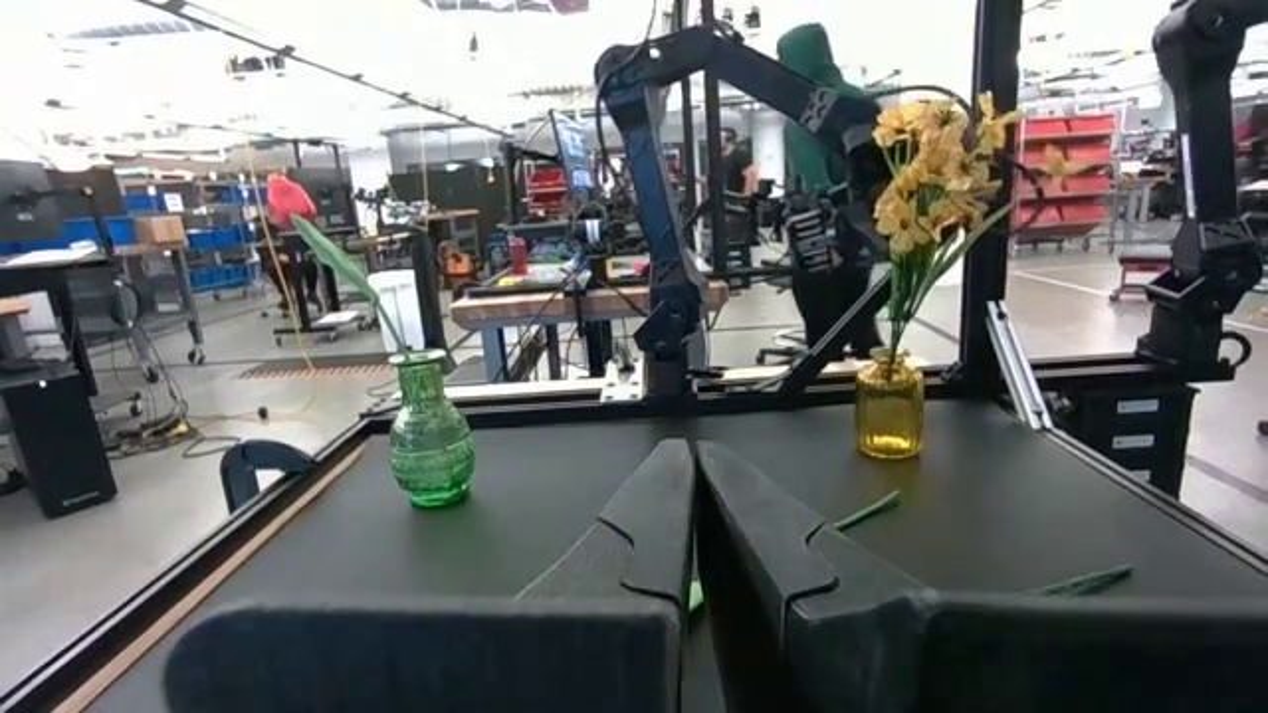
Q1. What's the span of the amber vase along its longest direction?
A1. 0.101 m.

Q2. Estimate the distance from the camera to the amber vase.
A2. 0.590 m.

